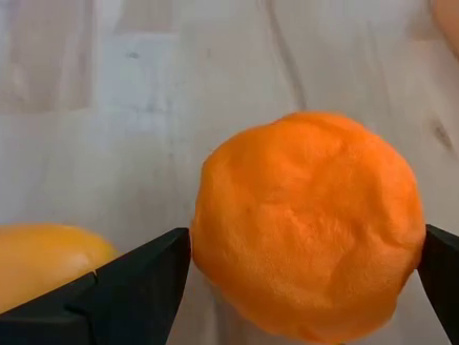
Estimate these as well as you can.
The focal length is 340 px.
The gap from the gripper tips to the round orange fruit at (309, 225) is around 23mm.
